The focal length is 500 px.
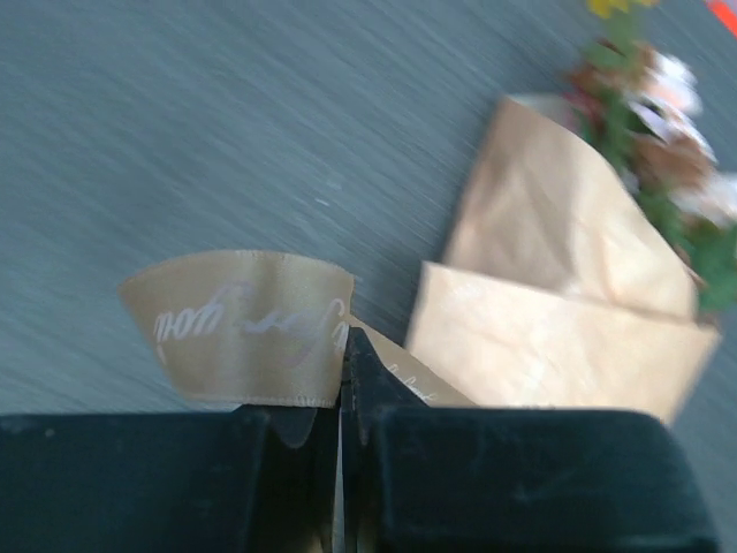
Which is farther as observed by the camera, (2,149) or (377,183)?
(377,183)

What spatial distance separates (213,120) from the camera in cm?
30.9

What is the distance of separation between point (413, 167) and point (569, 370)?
0.556 feet

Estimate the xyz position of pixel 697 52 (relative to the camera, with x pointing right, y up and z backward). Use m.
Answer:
(0.308, 0.211, -0.477)

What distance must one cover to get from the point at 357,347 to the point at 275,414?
44 millimetres

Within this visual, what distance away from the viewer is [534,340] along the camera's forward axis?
0.966ft

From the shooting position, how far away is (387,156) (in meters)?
0.35

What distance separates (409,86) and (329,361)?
0.989 feet

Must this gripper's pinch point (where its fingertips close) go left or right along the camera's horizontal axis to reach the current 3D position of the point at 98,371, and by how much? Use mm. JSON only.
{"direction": "left", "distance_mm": 144}

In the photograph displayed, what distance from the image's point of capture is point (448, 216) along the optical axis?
36.4 cm

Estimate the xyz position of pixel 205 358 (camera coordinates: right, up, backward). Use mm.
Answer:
(-33, -17, -99)

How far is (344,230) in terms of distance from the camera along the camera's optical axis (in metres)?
0.34

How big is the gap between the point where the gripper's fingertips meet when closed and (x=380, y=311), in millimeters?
192

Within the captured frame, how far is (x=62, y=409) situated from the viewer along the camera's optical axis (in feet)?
0.88

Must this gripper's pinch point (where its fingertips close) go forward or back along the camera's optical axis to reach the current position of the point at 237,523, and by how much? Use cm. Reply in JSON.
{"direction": "back", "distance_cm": 11.7}

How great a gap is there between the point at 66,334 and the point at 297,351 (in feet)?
0.76

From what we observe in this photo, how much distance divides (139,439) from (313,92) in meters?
0.33

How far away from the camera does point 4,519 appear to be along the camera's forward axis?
0.03 metres

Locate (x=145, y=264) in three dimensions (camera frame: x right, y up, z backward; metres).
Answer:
(-0.132, 0.007, -0.289)

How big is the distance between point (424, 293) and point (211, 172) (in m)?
0.15

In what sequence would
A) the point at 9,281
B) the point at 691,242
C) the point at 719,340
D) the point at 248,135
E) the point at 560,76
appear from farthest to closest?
1. the point at 719,340
2. the point at 560,76
3. the point at 691,242
4. the point at 248,135
5. the point at 9,281

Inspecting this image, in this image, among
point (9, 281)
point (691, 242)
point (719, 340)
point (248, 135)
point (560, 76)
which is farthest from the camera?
point (719, 340)

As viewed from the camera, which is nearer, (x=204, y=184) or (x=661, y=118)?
(x=204, y=184)

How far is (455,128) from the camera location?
14.64 inches

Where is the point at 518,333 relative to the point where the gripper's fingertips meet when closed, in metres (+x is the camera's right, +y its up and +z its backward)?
(0.097, -0.014, -0.144)

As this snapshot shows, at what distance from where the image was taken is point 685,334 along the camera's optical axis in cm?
32.3

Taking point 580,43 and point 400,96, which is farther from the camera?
point 580,43
